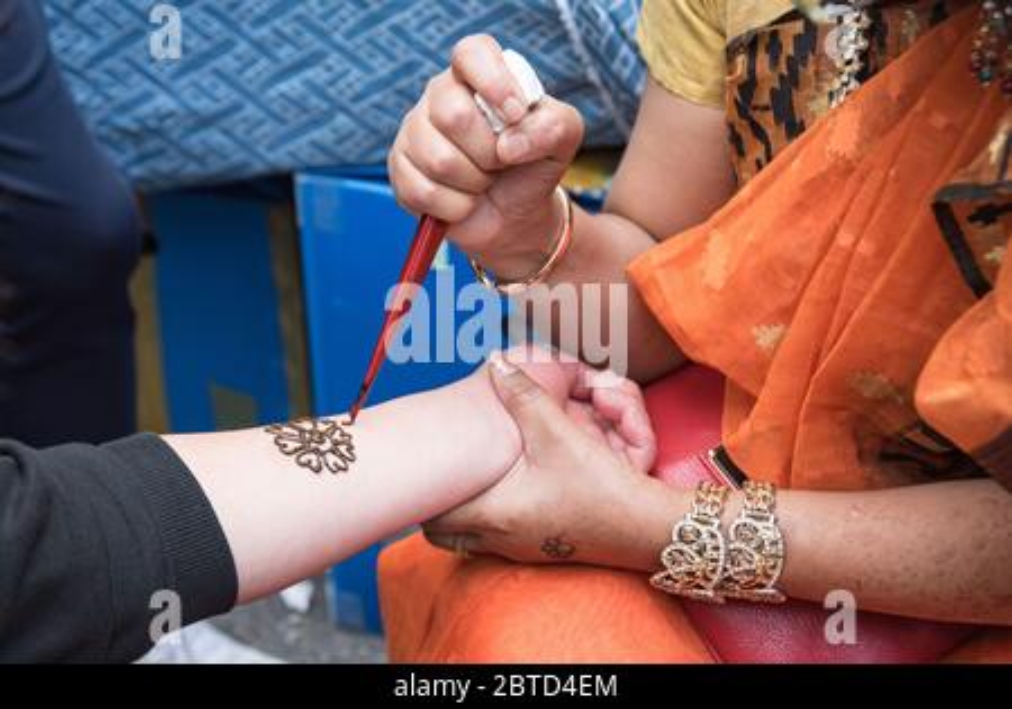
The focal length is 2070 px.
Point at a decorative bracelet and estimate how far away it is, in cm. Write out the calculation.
Position in the image: (723, 554)
Endpoints: (664, 590), (774, 516)
Size in the image = sqrt((774 - 664)^2 + (590 - 516)^2) = 133 px
Physical size ≈ 5.1 cm
Depth = focal length * physical size / size in the image = 2070 * 5.1 / 133 = 79.4 cm
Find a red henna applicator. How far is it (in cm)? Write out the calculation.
Position in the image: (435, 235)
Endpoints: (349, 415), (525, 59)
Size in the image = sqrt((525 - 349)^2 + (415 - 59)^2) = 397 px
Physical size ≈ 15.3 cm
Depth = focal length * physical size / size in the image = 2070 * 15.3 / 397 = 79.8 cm
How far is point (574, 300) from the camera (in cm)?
89.3
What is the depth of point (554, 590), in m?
0.81
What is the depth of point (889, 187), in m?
0.77
